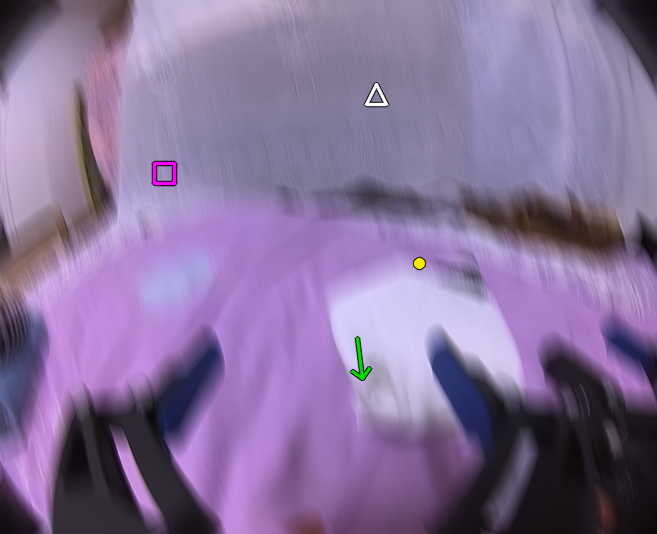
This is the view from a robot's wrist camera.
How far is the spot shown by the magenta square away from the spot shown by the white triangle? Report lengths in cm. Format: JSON {"value_cm": 68.0}
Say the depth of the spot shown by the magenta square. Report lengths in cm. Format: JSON {"value_cm": 66.4}
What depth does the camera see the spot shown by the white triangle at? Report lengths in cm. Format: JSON {"value_cm": 48.6}
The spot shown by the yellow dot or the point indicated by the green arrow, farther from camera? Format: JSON {"value": "spot shown by the yellow dot"}
